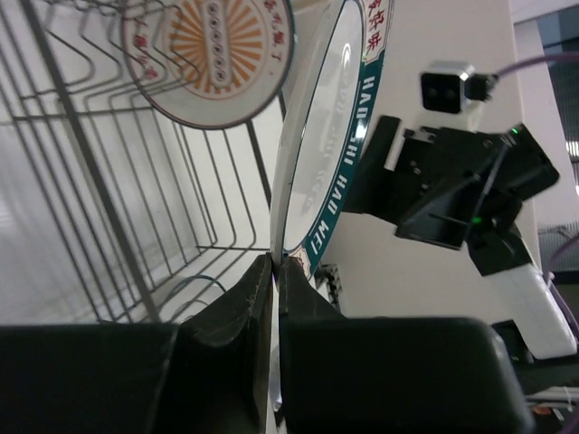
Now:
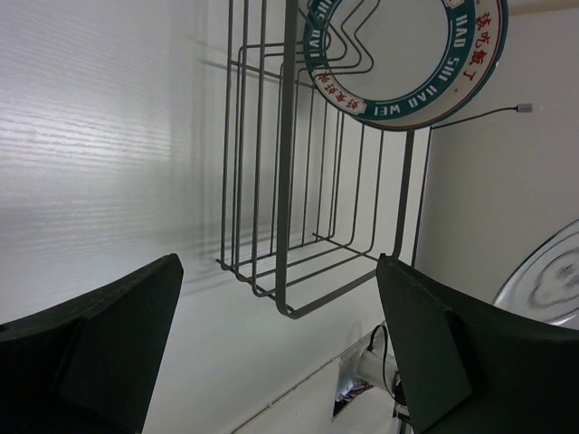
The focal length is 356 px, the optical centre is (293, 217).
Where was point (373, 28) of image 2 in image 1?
[172, 30]
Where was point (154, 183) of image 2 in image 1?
out of view
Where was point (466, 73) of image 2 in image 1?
[274, 55]
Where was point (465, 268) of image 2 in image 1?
[361, 225]
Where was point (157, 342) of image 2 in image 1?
on the gripper
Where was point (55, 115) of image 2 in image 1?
out of view
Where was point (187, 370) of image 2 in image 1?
out of view
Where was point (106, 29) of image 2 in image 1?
out of view
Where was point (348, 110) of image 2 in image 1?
[179, 118]
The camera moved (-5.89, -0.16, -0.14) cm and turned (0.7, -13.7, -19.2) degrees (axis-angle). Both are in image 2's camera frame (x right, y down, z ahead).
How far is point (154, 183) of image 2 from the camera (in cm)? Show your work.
Match in image 1: out of view, so can't triangulate
Depth by eye ≈ 29.8 cm
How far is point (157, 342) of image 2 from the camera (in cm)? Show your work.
Match in image 1: it moves with the camera, so can't triangulate
Depth by eye ≈ 12.3 cm
